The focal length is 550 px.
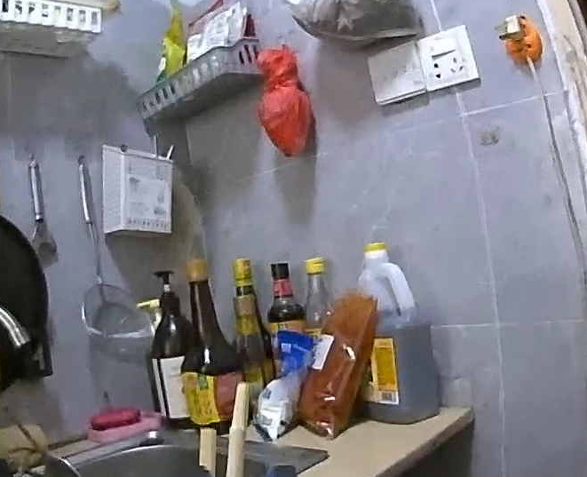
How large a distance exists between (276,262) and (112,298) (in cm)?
30.3

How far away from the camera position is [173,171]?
1039 mm

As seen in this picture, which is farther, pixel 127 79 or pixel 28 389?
pixel 127 79

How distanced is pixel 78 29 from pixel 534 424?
94.9 centimetres

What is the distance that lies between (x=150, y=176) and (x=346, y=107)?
14.43 inches

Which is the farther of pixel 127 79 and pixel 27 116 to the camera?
pixel 127 79

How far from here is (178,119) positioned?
1.099 m

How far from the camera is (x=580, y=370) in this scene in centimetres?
65.4

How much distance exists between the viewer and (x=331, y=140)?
0.905 metres

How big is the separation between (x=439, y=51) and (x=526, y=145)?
0.619 feet

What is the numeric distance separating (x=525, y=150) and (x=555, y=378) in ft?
1.023

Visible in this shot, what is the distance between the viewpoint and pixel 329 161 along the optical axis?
911 millimetres

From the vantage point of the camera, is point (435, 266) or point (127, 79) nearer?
point (435, 266)

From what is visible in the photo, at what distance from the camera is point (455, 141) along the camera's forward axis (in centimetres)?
76.8

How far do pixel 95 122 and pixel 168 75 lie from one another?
0.539 feet

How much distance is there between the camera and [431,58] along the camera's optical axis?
2.547 feet

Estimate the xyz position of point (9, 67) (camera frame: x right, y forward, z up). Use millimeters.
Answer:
(-491, 856, 330)

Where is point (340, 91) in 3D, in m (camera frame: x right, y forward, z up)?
(0.081, 0.891, 0.247)

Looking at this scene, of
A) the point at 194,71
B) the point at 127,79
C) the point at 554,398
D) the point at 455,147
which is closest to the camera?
the point at 554,398

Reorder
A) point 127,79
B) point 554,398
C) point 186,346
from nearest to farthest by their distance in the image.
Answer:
point 554,398 < point 186,346 < point 127,79

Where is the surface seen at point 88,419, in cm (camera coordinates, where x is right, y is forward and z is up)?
(-35.2, 85.3, -30.5)

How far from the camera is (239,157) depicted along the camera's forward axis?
1042mm

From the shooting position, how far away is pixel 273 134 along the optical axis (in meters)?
0.891
